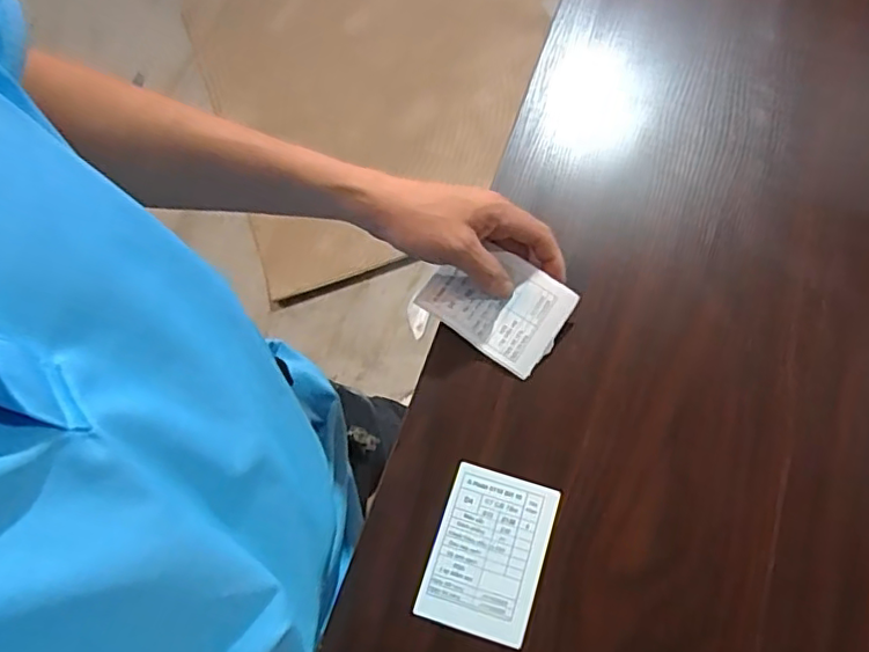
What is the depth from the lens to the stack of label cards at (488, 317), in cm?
52.6
